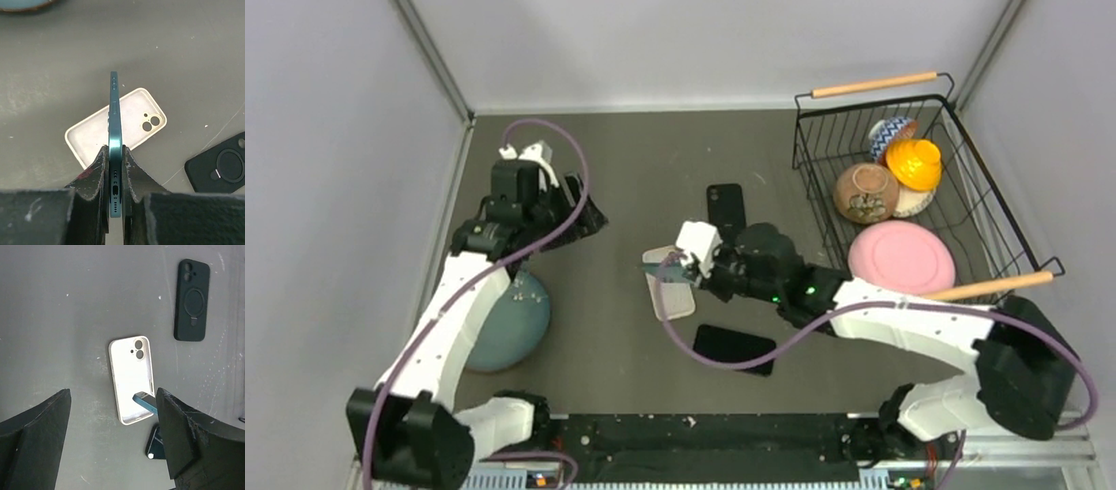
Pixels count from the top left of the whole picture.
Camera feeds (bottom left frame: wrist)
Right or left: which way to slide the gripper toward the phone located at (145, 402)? right
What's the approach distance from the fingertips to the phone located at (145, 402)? 0.048m
